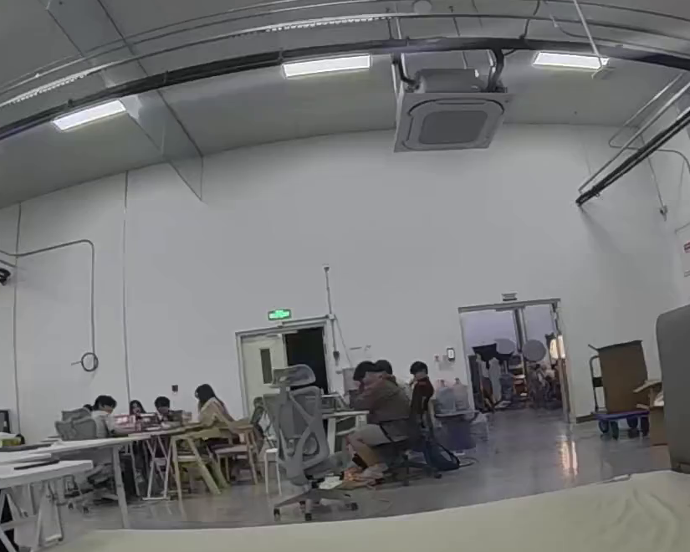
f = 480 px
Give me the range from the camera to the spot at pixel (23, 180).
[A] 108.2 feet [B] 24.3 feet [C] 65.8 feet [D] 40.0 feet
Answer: B
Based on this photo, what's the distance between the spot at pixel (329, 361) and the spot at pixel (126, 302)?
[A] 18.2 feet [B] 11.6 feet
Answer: B
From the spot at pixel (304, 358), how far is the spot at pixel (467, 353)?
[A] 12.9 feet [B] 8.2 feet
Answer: B
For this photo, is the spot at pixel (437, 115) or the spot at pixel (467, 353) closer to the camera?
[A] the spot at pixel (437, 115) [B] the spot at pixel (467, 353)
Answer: A
